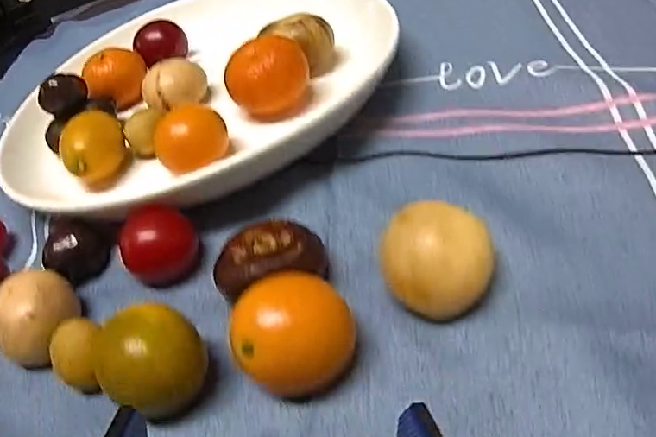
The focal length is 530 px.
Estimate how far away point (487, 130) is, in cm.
22.8
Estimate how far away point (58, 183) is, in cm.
29.3
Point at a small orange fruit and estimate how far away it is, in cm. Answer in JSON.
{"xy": [289, 327], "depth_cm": 15.2}
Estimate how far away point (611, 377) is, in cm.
14.1
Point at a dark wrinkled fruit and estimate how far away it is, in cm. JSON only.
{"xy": [261, 250], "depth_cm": 19.3}
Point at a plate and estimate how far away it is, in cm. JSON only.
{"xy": [222, 19], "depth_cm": 37.1}
